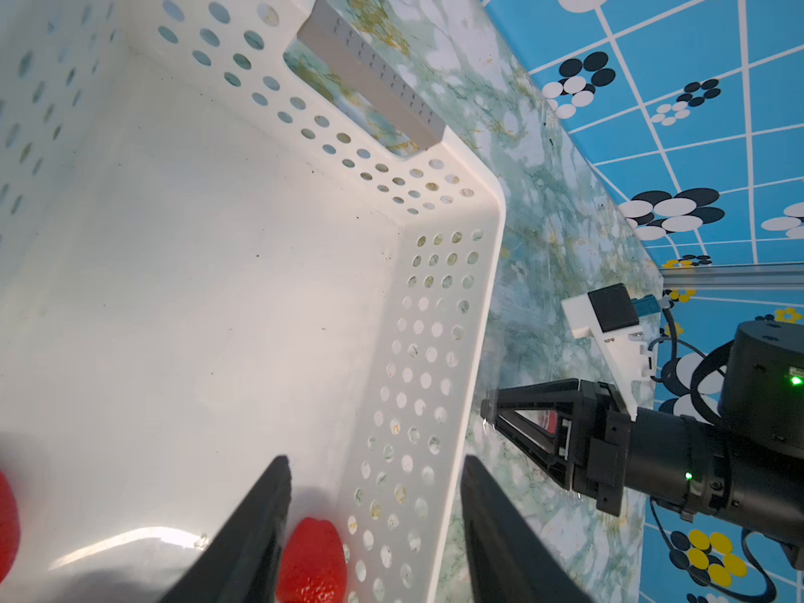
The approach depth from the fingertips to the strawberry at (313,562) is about 4 cm.
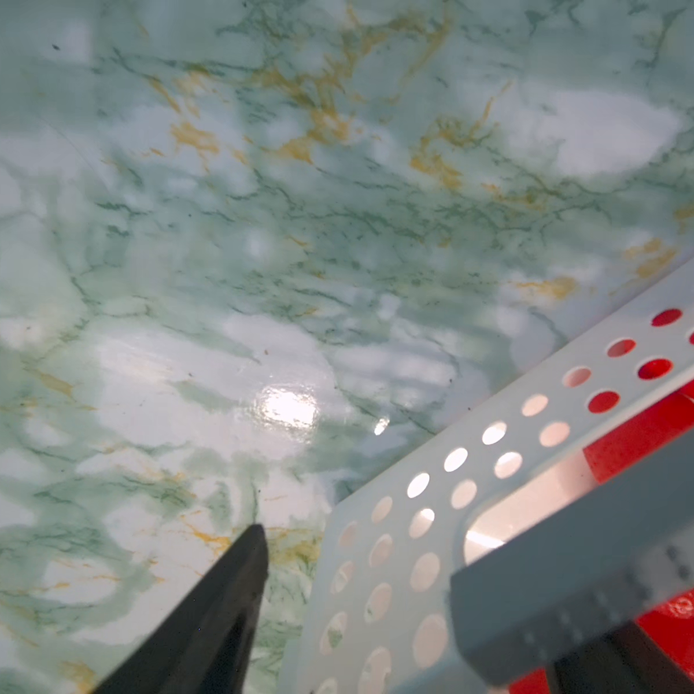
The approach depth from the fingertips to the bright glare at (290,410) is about 5 cm.
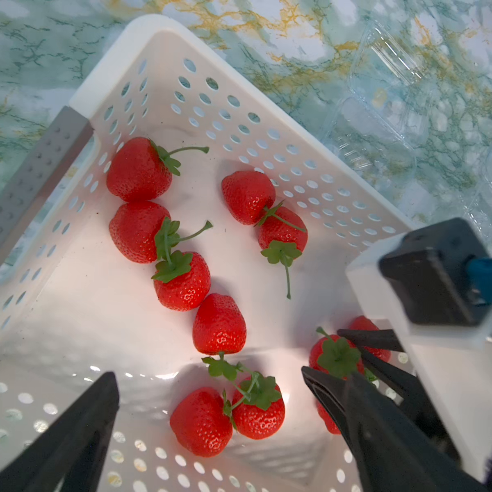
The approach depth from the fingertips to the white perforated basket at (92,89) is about 8 cm.
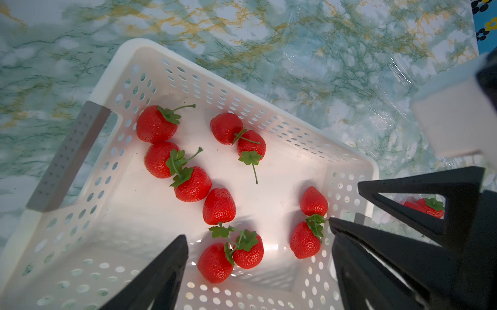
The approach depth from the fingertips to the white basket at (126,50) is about 11 cm.
